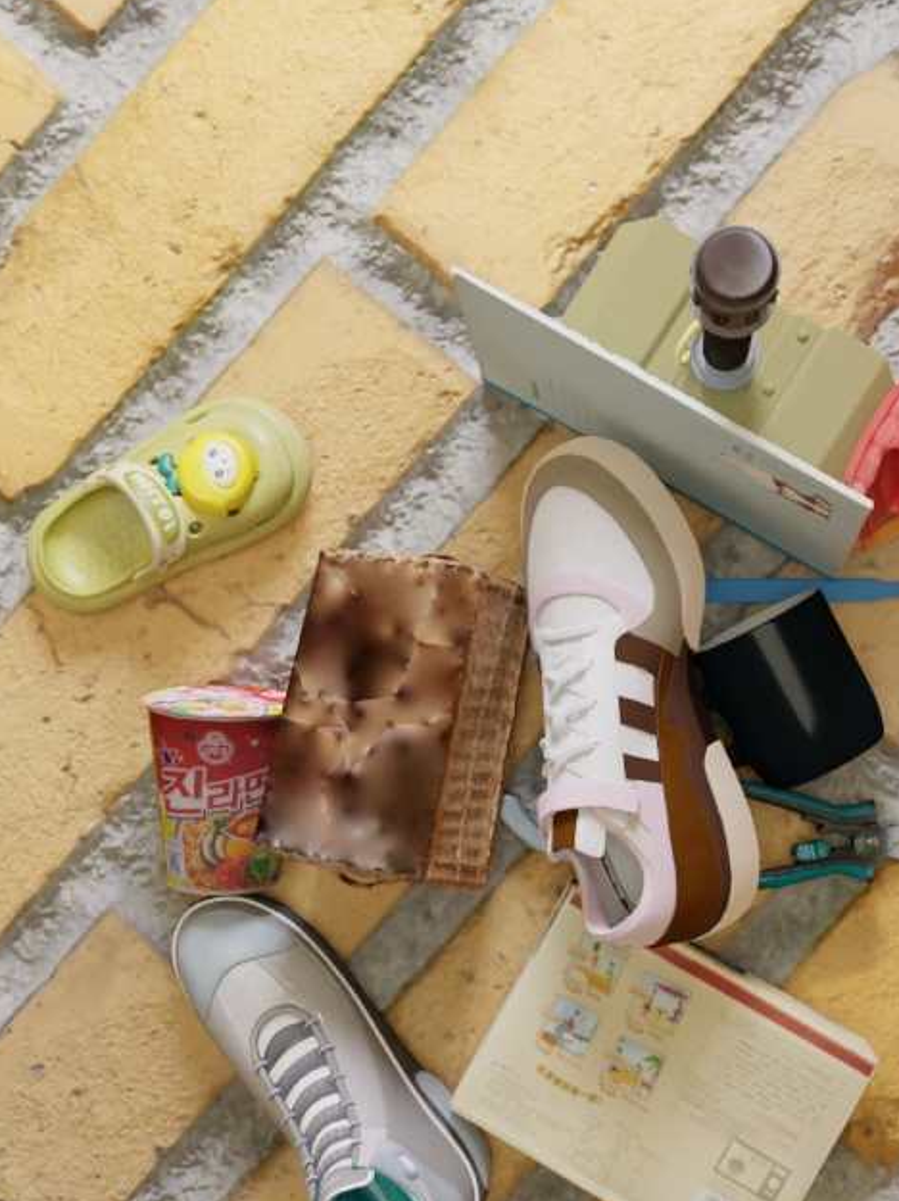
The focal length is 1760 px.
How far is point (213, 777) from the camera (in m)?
1.001
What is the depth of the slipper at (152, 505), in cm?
106.6
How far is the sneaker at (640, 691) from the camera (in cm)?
98.4
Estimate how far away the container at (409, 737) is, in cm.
102.1
